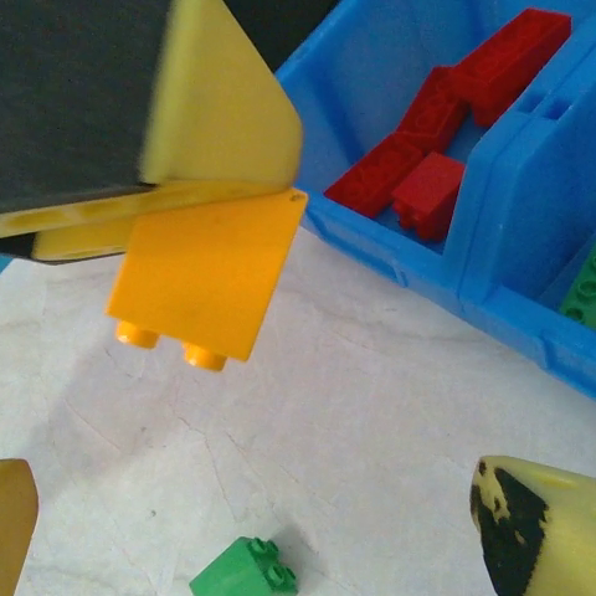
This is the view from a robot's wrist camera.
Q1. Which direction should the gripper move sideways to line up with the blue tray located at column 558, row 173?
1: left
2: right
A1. 2

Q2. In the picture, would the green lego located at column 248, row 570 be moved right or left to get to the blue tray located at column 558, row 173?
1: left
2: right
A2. 2

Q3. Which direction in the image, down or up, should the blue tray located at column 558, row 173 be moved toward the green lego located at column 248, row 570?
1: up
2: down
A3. 2

